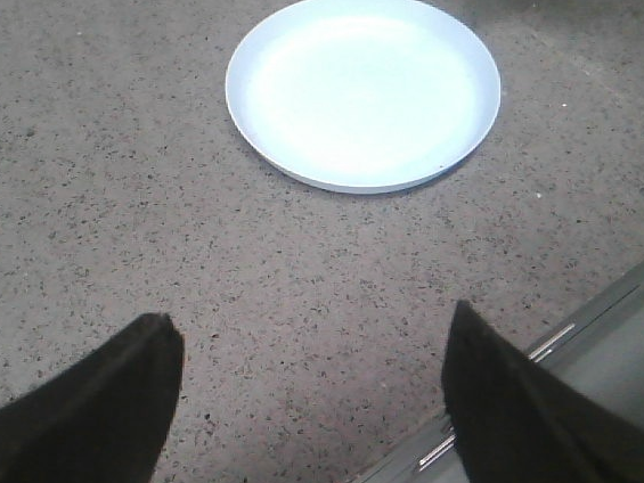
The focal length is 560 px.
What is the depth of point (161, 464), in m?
0.264
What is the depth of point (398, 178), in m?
0.346
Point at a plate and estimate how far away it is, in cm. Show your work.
Pixel: (364, 92)
Edge pixels: (226, 92), (499, 92)
Apparent size = 499 - 226 = 273 px
Actual size ≈ 18.1 cm
Depth = focal length * actual size / apparent size = 560 * 18.1 / 273 = 37.1 cm
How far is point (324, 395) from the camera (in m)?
0.280
